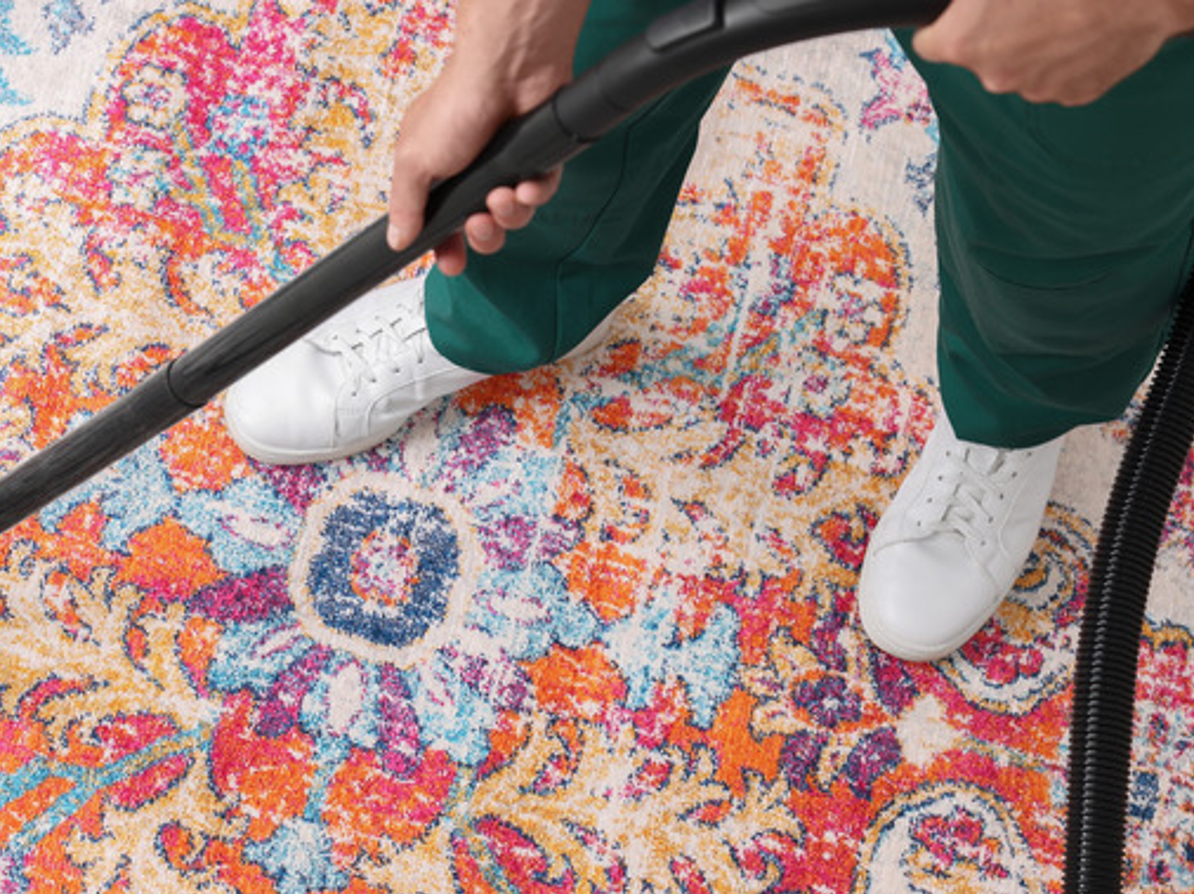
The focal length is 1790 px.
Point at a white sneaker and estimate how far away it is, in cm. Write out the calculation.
Pixel: (345, 383)
Edge pixels: (237, 439), (428, 338)
Apparent span = √((428 − 237)² + (439 − 338)²) = 216 px
True span ≈ 17.0 cm
Depth = focal length × true span / apparent span = 1790 × 17.0 / 216 = 140.9 cm
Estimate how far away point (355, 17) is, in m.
1.536
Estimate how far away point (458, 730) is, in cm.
138.3
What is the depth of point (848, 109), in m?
1.527
